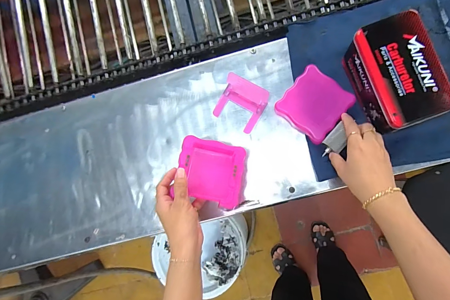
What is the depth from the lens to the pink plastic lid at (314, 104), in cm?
47.6
